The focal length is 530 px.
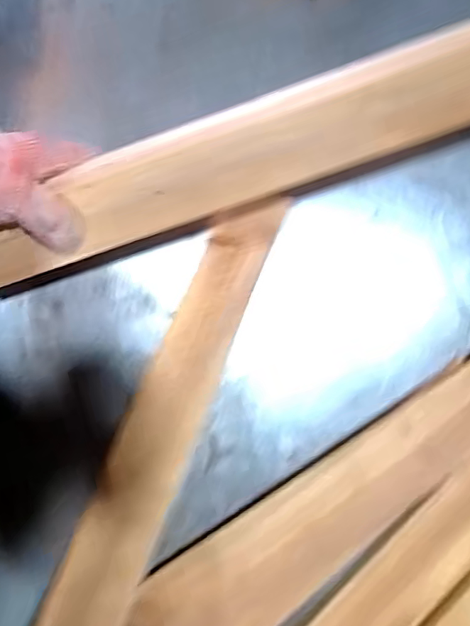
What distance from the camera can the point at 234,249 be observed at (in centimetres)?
44.5

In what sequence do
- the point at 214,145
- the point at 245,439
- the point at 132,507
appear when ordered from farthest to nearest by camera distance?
the point at 245,439 → the point at 132,507 → the point at 214,145

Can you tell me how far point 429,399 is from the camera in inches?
18.14

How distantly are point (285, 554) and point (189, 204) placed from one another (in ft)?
0.911

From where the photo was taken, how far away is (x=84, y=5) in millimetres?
477

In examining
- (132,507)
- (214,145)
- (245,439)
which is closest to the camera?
(214,145)

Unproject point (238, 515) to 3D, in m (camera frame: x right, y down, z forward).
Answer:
(0.001, 0.158, 0.452)

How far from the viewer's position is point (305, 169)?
0.377m

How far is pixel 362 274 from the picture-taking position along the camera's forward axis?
0.493m

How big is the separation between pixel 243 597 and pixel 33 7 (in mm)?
545

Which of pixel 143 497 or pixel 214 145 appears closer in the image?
pixel 214 145

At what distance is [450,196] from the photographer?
491 mm

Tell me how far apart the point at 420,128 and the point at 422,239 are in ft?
0.452

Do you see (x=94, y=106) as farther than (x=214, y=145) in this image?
Yes

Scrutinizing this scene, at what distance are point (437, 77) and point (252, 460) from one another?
330 millimetres

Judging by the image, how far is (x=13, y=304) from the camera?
0.462m

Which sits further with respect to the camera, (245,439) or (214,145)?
(245,439)

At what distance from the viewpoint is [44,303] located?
46.1 centimetres

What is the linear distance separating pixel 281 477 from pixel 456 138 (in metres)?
0.339

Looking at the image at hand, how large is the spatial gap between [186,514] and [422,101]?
372 mm

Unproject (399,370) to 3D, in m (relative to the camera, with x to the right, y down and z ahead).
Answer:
(0.141, 0.045, 0.483)

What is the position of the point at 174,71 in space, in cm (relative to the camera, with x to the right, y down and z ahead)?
(-6.0, -24.0, 49.3)

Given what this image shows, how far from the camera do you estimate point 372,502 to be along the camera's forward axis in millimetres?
441
